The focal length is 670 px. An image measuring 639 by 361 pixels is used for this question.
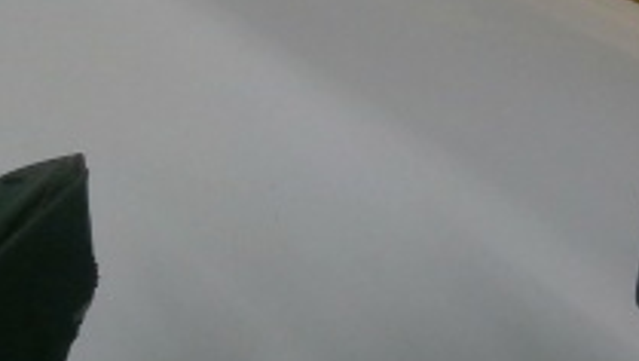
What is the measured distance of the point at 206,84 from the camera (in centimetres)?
22.0

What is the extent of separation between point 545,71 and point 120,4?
156 millimetres

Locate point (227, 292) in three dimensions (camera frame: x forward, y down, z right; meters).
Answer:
(0.172, 0.029, -0.024)

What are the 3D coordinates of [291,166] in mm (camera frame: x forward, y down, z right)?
(199, -4, -8)

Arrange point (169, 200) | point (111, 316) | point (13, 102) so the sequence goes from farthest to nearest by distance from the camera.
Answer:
1. point (13, 102)
2. point (169, 200)
3. point (111, 316)

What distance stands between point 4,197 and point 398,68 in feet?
0.555

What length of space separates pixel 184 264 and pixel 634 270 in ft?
0.396

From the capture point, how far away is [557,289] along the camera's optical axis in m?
0.178

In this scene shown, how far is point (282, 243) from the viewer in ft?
0.599

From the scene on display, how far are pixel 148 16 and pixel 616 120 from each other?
6.54 inches

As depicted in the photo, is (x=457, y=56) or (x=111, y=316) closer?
(x=111, y=316)

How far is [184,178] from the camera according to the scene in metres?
0.194

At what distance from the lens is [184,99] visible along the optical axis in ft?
0.704

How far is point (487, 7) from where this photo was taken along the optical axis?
25.4cm

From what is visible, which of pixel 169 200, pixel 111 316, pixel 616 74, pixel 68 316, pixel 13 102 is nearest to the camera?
pixel 68 316

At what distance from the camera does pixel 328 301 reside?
172 millimetres

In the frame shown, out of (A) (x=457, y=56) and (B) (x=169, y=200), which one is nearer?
(B) (x=169, y=200)

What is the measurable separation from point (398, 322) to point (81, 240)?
3.96 inches

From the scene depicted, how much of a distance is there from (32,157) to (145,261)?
5.3 cm

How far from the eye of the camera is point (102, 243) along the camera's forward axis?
17.9 cm

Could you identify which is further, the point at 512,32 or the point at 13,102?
the point at 512,32

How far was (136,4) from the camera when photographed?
0.802 feet

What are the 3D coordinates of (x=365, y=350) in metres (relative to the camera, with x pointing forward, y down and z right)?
(0.164, 0.041, 0.011)
